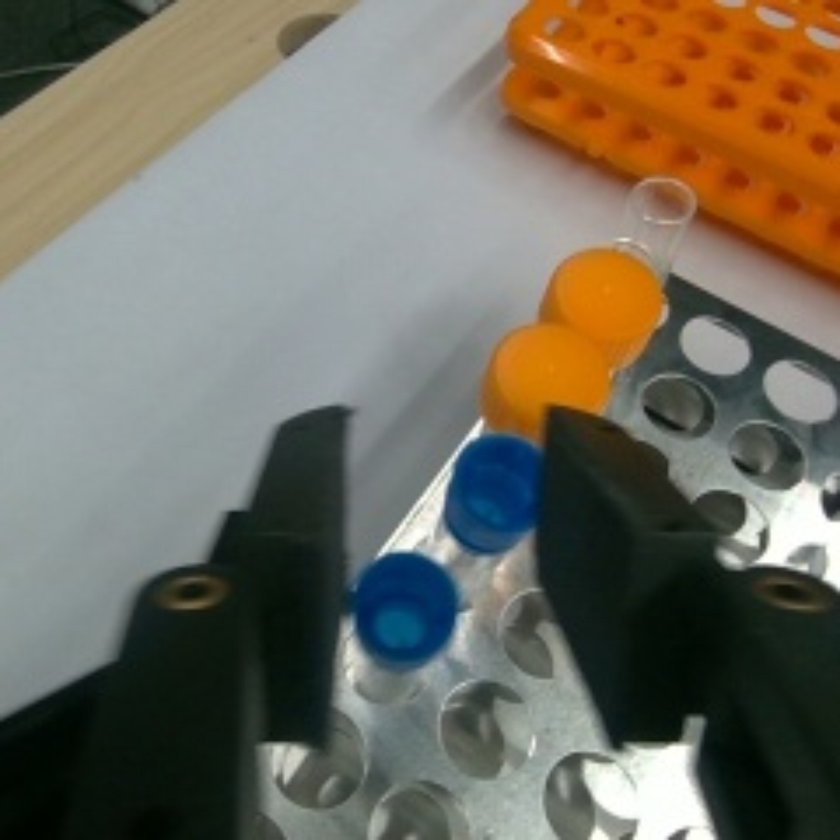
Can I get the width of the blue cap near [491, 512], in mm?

11 millimeters.

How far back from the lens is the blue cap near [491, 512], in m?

0.097 meters.

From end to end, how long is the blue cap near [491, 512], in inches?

0.6 inches.

